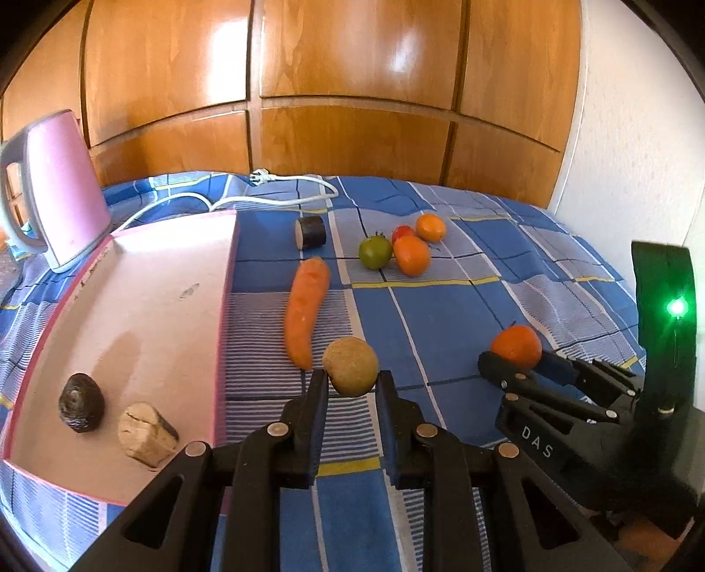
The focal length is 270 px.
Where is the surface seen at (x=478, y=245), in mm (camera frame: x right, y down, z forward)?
(170, -81, 323)

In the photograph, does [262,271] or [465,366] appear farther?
[262,271]

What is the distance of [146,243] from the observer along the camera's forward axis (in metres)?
0.266

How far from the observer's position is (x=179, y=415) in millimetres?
131

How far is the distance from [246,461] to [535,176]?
2.595 feet

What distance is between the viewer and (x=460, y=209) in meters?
0.409

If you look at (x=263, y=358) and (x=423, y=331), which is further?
(x=423, y=331)

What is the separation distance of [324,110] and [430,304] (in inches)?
15.59

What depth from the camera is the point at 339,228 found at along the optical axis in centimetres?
32.1

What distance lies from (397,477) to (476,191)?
2.082ft

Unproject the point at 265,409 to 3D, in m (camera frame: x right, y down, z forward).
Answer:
(-0.050, 0.060, 0.145)

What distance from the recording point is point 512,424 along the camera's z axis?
100 millimetres

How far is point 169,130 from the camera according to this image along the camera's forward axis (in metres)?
0.335

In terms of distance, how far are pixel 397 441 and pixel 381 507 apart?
6.7 centimetres

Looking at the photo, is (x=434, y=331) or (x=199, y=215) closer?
(x=434, y=331)

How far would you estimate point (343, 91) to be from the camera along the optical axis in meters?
0.365

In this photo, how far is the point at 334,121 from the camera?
40.3cm

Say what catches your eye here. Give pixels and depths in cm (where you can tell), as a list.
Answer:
- long orange carrot (306, 311): 18.6 cm
- pale cut chunk (146, 433): 9.6 cm
- dark wrinkled fruit (81, 401)
- shallow pink tray (145, 309): 19.2 cm
- round tan-brown fruit (350, 365): 11.4 cm
